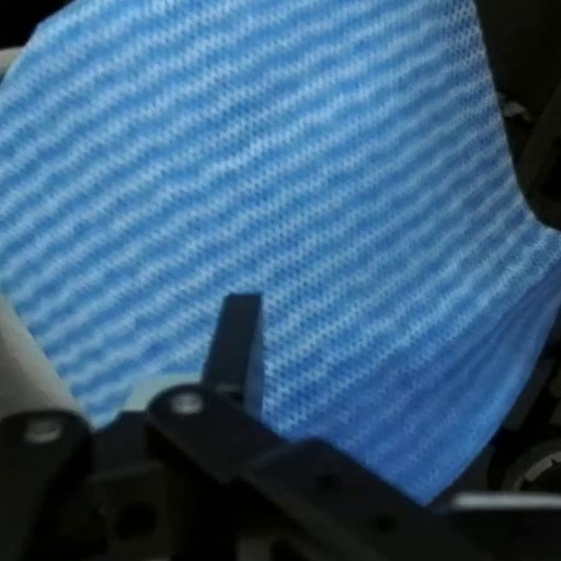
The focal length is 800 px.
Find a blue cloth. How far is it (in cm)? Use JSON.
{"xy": [233, 138], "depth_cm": 18.5}
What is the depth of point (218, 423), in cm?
11.1
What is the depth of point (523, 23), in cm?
31.0
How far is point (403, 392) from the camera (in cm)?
19.5
